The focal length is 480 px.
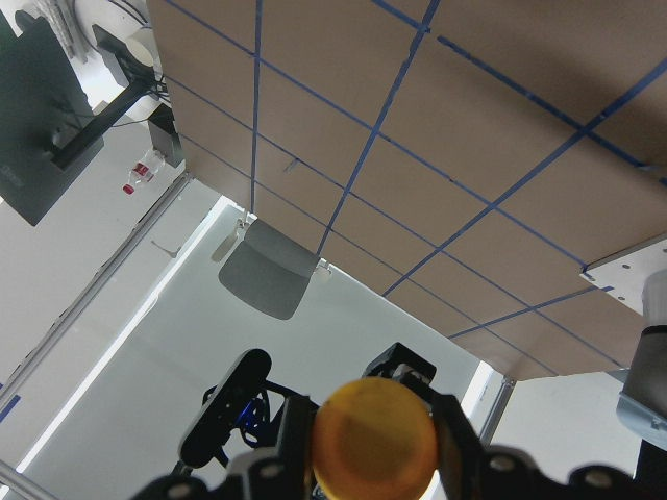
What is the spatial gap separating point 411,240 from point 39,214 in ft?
3.214

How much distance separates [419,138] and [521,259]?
1.071ft

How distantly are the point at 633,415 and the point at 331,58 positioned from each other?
0.659 metres

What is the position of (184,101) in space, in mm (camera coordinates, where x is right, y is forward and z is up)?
(-345, 1109, 340)

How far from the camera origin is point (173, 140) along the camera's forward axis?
4.587 feet

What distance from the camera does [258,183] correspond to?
1.273 meters

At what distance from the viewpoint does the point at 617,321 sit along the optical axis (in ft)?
3.021

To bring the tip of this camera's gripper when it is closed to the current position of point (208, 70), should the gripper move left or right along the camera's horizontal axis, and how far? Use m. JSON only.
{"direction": "left", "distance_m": 0.259}

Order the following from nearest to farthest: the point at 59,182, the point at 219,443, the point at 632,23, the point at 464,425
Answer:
the point at 464,425 → the point at 219,443 → the point at 632,23 → the point at 59,182

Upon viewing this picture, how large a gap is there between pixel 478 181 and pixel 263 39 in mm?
420

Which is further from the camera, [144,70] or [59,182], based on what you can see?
[59,182]

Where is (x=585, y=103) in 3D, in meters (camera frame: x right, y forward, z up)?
(0.294, 0.571, 0.173)

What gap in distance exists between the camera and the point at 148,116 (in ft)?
4.521

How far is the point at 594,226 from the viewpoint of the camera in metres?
0.738

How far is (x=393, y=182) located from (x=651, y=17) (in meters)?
0.524

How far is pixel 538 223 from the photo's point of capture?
80.2cm

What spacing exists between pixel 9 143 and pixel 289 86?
68.3 cm

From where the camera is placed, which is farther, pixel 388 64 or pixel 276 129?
pixel 276 129

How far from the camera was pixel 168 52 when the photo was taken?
969 millimetres

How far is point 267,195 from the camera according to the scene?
1.308 m

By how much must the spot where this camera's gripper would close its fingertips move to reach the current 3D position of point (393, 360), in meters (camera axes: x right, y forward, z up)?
(0.022, 0.125, -0.007)

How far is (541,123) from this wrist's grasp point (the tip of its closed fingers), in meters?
0.578

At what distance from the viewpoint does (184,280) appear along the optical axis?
2.480 m

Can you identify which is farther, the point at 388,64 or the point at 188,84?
the point at 188,84

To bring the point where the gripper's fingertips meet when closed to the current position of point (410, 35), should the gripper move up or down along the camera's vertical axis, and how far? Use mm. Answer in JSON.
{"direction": "up", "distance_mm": 333}

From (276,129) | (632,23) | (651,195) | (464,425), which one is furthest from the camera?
(276,129)

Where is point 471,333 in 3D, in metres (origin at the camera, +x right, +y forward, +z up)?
(0.382, 1.364, -0.236)
